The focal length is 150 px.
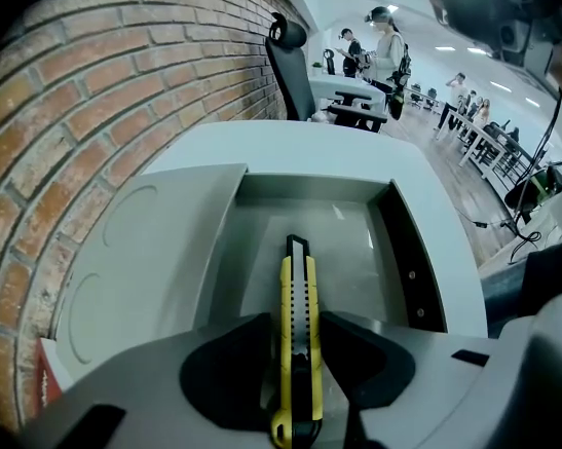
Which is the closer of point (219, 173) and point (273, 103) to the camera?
point (219, 173)

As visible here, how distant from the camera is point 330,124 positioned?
326mm

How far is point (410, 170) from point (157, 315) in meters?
0.363

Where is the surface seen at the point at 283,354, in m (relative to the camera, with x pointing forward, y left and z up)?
(0.077, 0.000, -0.080)

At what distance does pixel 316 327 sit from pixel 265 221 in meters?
0.107

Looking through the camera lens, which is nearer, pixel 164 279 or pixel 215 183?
pixel 164 279

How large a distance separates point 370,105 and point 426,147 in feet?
5.433

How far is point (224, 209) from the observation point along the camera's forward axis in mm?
114

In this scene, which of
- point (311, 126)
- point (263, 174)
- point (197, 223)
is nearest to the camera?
point (197, 223)

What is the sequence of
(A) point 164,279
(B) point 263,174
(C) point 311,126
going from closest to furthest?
(A) point 164,279, (B) point 263,174, (C) point 311,126

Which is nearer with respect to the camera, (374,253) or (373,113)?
(374,253)

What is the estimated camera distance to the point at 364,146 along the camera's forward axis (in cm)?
25.8

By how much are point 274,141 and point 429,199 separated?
27.5 centimetres

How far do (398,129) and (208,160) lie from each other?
3270 millimetres

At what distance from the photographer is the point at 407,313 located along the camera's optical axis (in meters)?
0.093

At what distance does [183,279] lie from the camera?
8.3 centimetres

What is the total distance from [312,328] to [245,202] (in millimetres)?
140

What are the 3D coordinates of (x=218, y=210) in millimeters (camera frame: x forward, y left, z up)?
(114, 47, 11)

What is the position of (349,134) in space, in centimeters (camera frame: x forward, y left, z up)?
(29.2, -14.3, 19.7)

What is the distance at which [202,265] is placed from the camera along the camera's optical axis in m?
0.088

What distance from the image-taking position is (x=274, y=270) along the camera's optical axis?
0.414 ft

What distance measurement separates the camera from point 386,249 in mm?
130

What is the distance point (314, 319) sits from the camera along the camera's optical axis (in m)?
0.088
